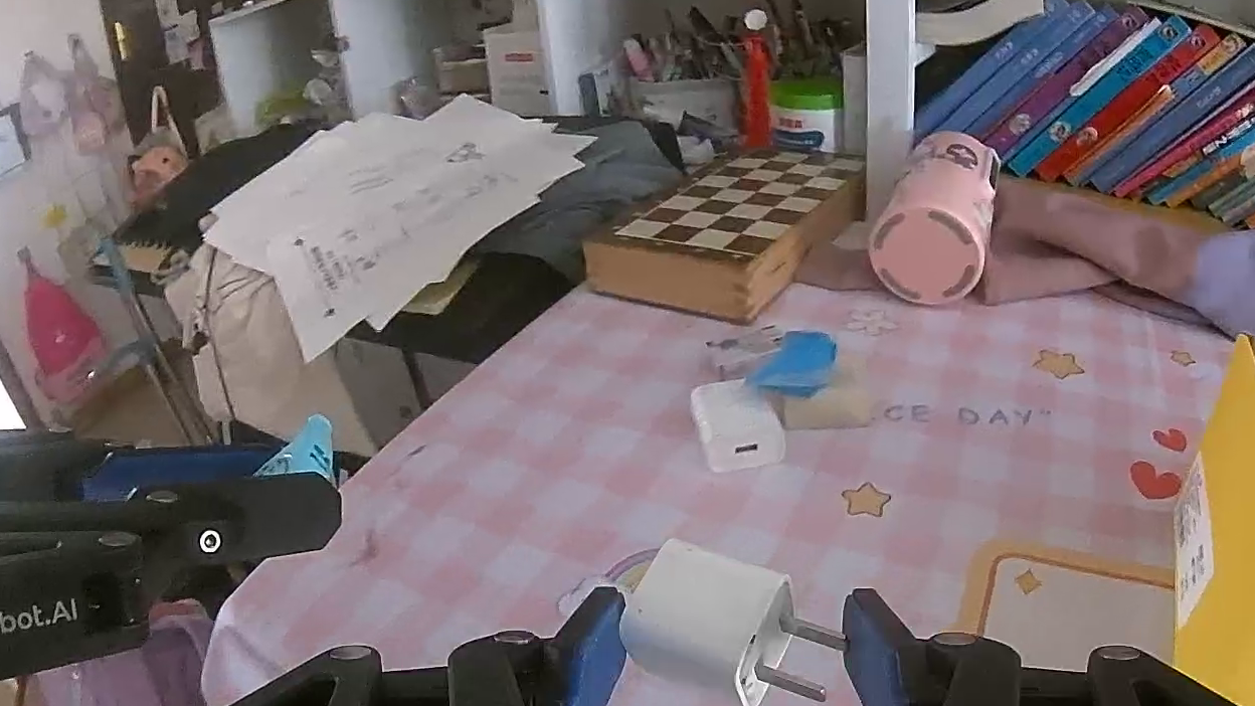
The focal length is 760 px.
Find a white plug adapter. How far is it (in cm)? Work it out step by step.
Location: (701, 624)
Edge pixels: (708, 687), (750, 564)
Apparent span = √((750 - 708)² + (687 - 564)²) = 130 px
Physical span ≈ 2.5 cm
Distance = focal length · physical span / apparent span = 760 · 2.5 / 130 = 14.6 cm
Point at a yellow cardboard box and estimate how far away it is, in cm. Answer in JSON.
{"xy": [1244, 563], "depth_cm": 24.3}
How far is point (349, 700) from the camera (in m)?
0.074
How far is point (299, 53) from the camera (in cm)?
113.1
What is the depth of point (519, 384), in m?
0.506
